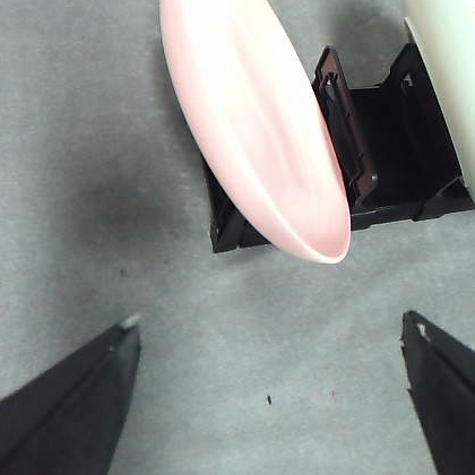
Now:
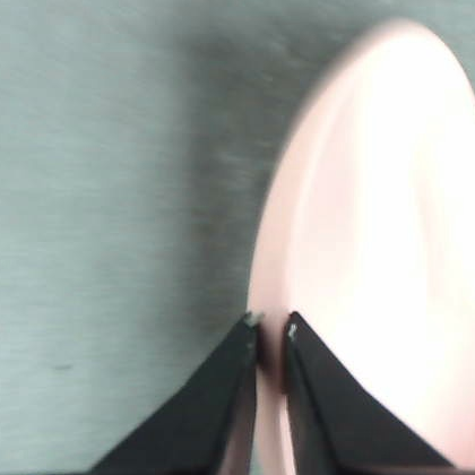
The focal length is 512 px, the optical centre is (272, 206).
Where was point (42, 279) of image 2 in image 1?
out of view
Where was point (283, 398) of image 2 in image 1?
moved
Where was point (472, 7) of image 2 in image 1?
[293, 0]
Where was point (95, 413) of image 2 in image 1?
[33, 318]
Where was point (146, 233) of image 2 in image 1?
[61, 171]
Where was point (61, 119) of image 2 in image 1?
out of view
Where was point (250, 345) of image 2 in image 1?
on the gripper
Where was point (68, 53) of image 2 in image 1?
out of view
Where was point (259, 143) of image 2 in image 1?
[148, 98]
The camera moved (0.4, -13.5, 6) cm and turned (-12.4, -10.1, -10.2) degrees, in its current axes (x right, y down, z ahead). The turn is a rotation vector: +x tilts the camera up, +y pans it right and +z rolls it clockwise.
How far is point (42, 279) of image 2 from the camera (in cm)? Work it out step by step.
Match in image 1: out of view, so can't triangulate
Depth ≈ 28.4 cm
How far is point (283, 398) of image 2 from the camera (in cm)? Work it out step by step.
Match in image 1: it moved, so can't triangulate
Depth ≈ 11.3 cm
